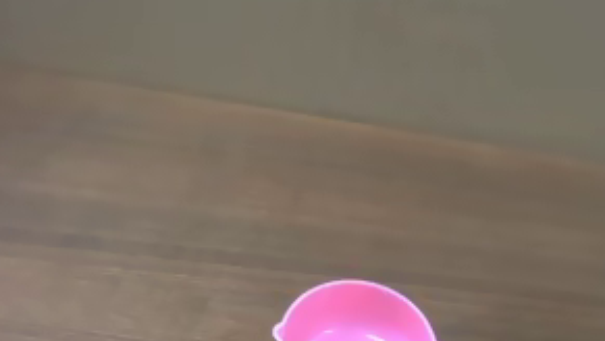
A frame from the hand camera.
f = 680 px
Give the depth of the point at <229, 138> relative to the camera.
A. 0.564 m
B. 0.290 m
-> A.
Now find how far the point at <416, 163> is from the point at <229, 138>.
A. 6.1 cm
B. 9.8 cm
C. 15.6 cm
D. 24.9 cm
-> C.
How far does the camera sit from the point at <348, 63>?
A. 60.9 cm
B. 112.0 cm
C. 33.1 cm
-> A.
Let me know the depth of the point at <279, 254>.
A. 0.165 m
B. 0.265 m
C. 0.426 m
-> C.
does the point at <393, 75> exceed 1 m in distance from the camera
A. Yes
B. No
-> B.
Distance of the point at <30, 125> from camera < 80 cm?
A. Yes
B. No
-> A.
